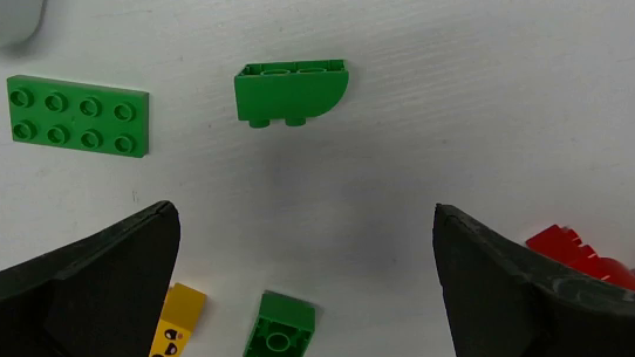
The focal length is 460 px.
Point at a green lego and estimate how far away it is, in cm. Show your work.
Pixel: (73, 116)
Edges: (9, 107), (146, 125)
Size in pixels = √((146 - 9)² + (125 - 107)²) = 138 px
Actual size ≈ 6.8 cm
Distance from the camera = focal length × actual size / size in pixels = 460 × 6.8 / 138 = 22.7 cm
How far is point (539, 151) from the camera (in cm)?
25.8
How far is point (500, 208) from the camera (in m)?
0.269
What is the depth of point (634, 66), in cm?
24.3
